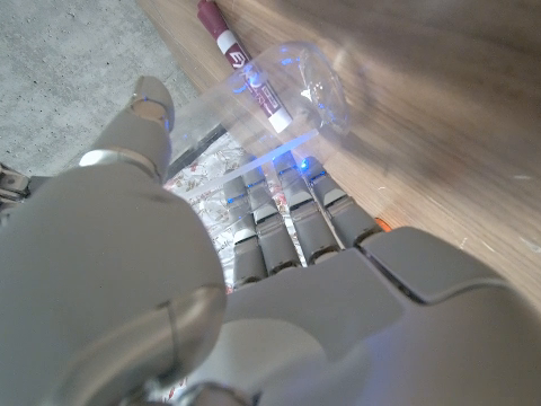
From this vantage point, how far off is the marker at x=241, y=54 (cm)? about 23.0 cm
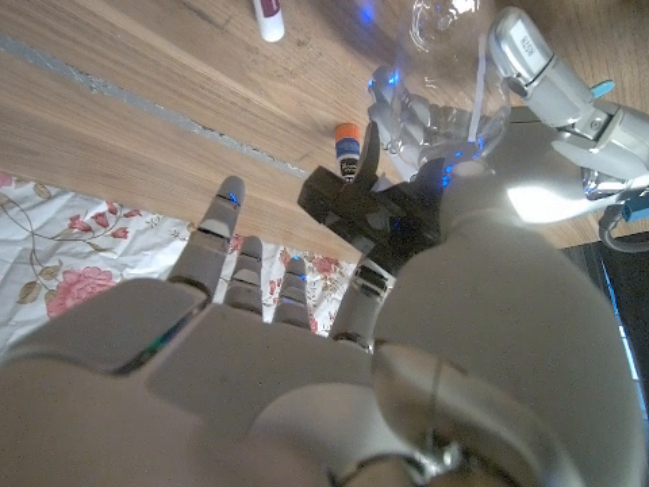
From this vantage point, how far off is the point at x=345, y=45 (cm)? about 24.5 cm
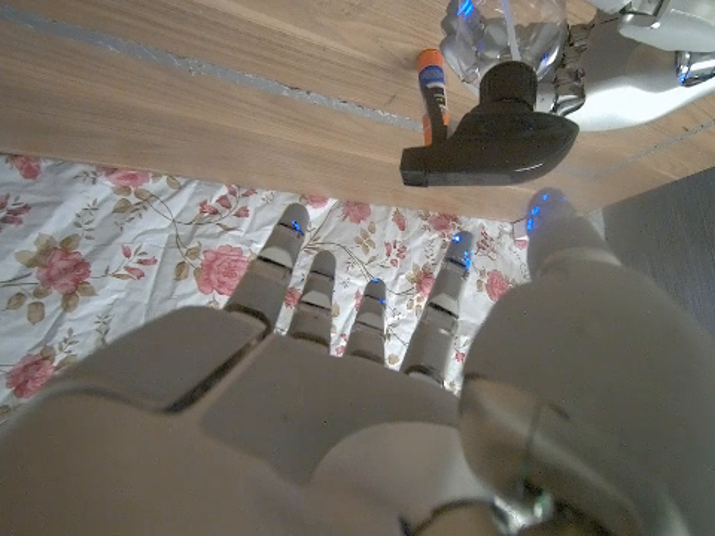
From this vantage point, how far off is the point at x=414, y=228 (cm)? about 74.3 cm
